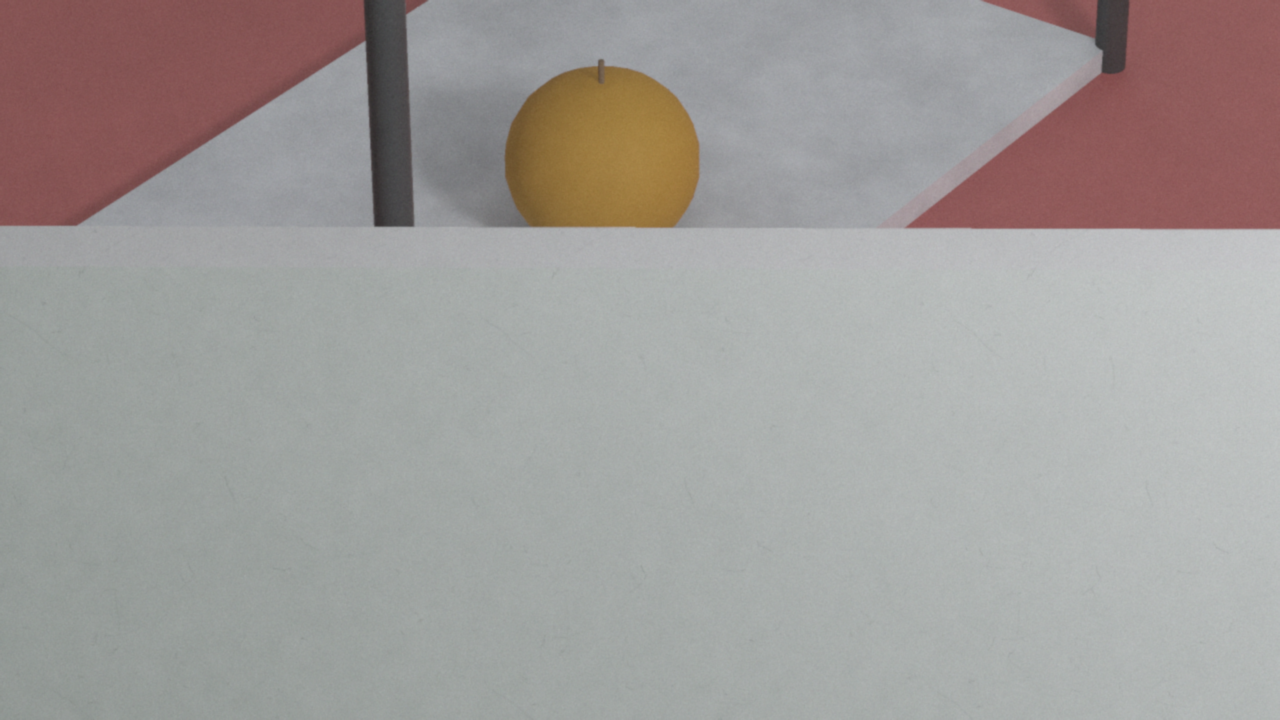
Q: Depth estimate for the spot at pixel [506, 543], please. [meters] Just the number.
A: 1.20
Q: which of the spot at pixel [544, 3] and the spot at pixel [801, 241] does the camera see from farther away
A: spot at pixel [544, 3]
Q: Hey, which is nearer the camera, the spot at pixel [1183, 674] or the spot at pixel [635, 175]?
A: spot at pixel [1183, 674]
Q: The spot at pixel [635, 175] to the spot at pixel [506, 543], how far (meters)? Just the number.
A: 0.58
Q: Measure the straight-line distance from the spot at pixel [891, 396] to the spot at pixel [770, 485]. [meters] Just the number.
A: 0.04
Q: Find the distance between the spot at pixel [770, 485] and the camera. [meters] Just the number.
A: 1.19
